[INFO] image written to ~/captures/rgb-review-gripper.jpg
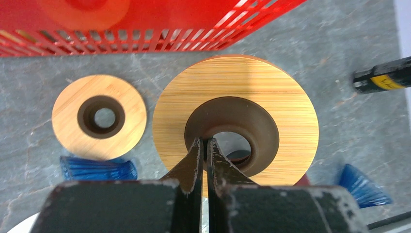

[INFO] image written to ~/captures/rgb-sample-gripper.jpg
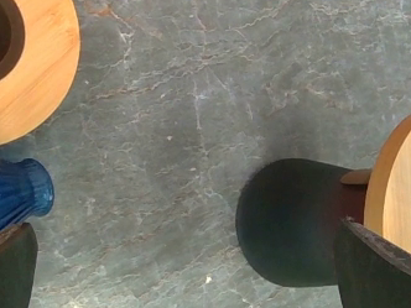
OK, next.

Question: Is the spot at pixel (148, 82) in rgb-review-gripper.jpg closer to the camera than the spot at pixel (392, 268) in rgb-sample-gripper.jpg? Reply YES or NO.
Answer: NO

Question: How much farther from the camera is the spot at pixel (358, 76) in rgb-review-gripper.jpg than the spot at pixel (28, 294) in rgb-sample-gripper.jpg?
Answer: 31.6 cm

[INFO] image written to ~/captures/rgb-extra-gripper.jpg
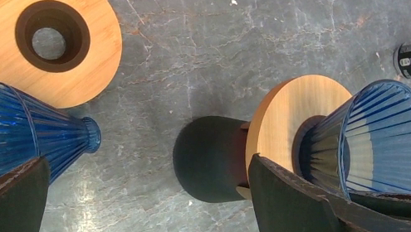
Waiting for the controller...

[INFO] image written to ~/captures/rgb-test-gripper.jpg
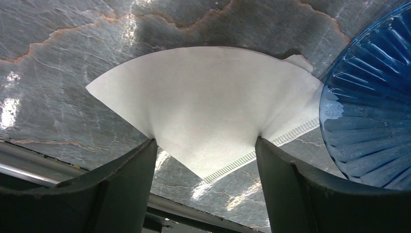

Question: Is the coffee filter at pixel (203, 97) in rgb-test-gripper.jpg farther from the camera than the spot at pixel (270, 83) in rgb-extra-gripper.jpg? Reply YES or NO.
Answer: NO

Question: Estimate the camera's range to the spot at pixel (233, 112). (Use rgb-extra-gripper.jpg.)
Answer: 41.3 cm

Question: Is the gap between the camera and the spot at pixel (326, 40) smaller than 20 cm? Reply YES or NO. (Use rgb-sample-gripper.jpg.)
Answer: NO

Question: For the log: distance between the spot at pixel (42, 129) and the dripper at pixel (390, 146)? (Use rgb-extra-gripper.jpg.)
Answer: 24.7 cm

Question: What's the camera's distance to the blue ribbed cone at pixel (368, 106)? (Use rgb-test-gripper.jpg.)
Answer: 12.7 cm

